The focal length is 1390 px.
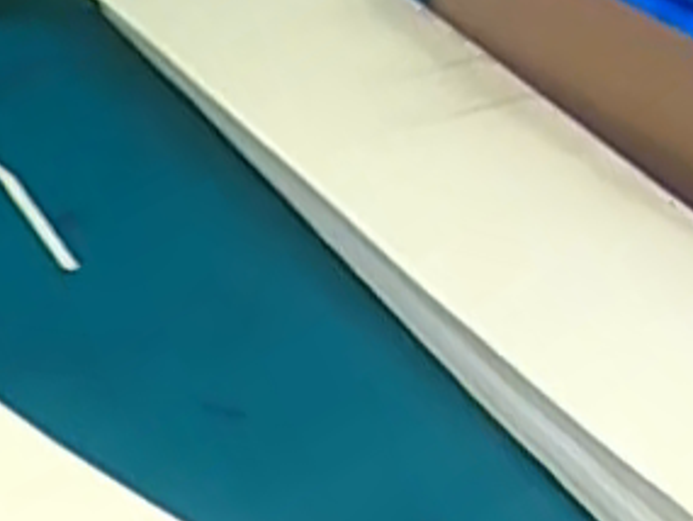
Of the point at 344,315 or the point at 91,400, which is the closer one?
the point at 91,400

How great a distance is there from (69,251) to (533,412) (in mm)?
158

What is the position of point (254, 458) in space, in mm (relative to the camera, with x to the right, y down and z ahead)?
(-25, 54, 383)

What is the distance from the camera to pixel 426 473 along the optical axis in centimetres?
39.6

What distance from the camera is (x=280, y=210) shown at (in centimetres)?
48.0

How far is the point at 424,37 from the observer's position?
0.544m

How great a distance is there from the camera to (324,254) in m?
0.465

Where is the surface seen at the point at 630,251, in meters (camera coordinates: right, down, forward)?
(0.099, -0.003, 0.490)

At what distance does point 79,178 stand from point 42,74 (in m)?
0.071

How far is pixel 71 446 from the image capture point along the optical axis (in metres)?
0.376

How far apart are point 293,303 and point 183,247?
4.4 cm

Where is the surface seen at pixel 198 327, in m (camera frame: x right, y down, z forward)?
(-0.046, 0.021, 0.427)

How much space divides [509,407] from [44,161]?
0.610 ft

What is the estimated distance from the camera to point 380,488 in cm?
38.5

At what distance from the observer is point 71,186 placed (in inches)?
18.79

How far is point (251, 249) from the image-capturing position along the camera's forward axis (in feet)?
1.515

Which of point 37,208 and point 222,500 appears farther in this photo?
point 37,208

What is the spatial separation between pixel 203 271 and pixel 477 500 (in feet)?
0.394

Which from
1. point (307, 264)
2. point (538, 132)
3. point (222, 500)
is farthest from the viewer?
point (538, 132)

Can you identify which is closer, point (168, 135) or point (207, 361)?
point (207, 361)

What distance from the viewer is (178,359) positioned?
414mm

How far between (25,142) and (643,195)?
8.64 inches

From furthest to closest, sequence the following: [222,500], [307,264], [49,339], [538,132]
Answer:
[538,132] → [307,264] → [49,339] → [222,500]
